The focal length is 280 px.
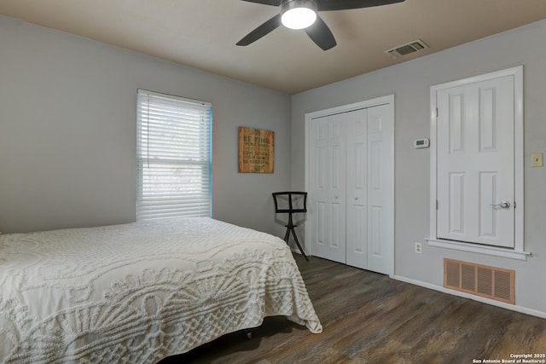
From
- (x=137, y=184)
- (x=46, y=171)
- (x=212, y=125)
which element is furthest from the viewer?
(x=212, y=125)

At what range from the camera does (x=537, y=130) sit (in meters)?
2.35

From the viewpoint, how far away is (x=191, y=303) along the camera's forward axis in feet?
5.40

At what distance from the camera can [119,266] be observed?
5.01ft

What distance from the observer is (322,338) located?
2.04 metres

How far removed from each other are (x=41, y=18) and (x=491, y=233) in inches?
170

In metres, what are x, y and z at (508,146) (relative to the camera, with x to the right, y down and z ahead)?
(2.08, -0.32, 2.47)

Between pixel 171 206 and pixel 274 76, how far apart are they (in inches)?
81.4

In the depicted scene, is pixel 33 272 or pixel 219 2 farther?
pixel 219 2

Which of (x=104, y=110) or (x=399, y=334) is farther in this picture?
(x=104, y=110)

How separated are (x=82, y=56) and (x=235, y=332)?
2801 millimetres

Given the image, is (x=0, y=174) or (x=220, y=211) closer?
(x=0, y=174)

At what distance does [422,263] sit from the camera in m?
3.04

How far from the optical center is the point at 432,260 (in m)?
2.97

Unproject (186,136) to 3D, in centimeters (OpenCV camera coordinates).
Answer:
(-102, -53, 330)

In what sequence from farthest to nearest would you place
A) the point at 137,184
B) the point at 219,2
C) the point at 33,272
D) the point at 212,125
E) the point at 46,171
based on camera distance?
the point at 212,125
the point at 137,184
the point at 46,171
the point at 219,2
the point at 33,272

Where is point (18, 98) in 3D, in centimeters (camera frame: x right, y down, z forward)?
(-213, -70, 234)

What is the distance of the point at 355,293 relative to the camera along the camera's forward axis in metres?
2.84

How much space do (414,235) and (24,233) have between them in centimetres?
373

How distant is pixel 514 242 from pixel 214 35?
3245mm

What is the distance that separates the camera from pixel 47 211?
8.08ft

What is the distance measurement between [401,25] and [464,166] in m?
1.46

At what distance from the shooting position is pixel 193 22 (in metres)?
2.35
